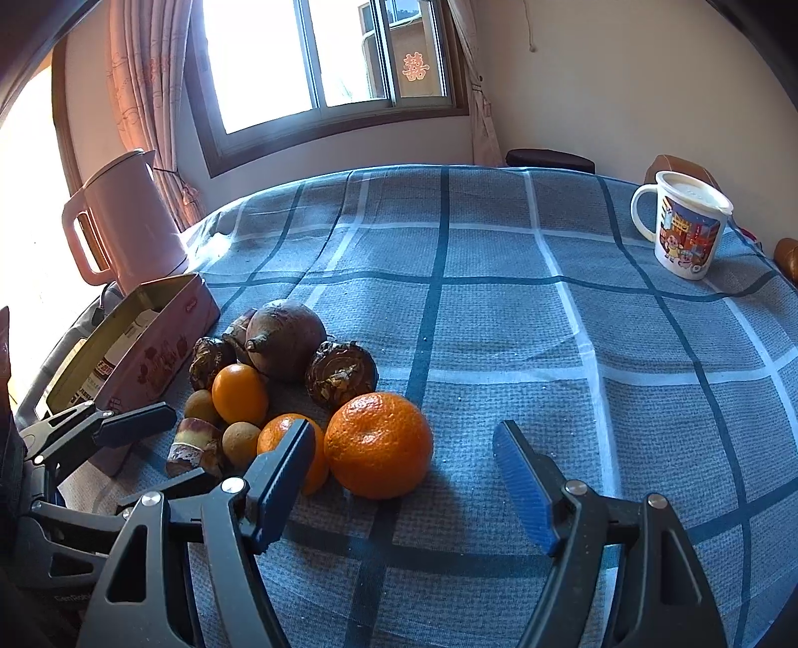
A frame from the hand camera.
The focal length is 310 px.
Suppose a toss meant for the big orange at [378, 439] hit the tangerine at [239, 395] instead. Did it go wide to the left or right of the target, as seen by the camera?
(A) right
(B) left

B

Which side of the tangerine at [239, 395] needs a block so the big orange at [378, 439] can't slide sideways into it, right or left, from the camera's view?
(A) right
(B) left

A

